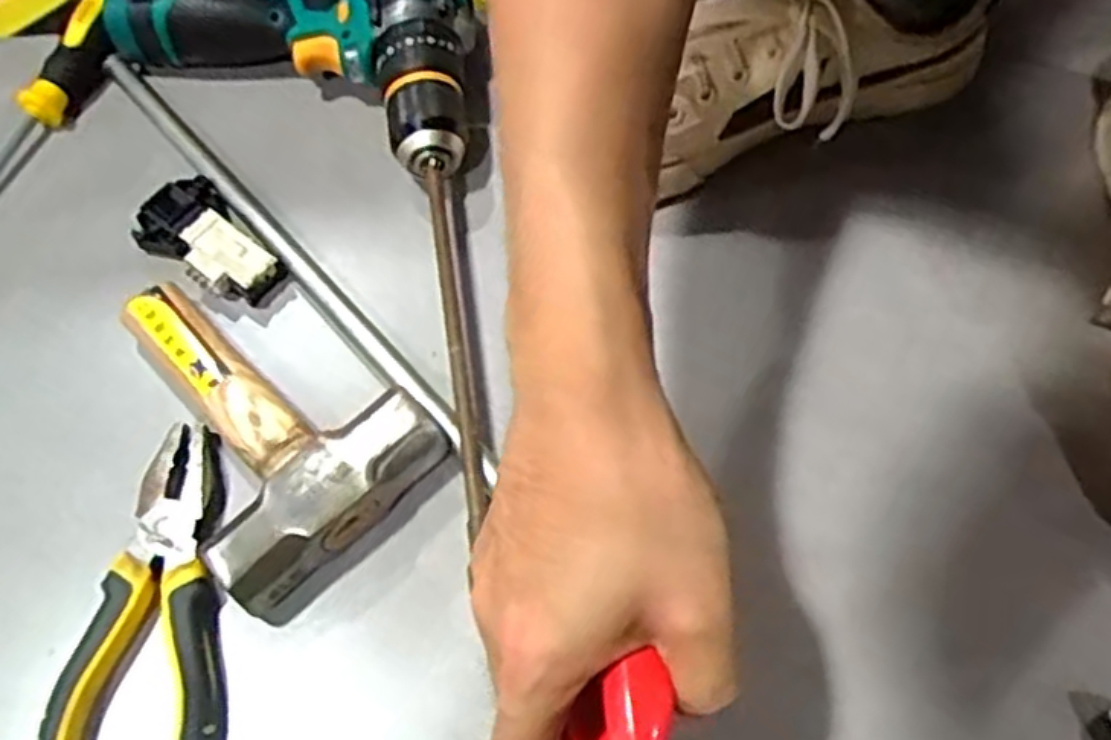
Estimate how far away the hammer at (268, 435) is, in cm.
44.9
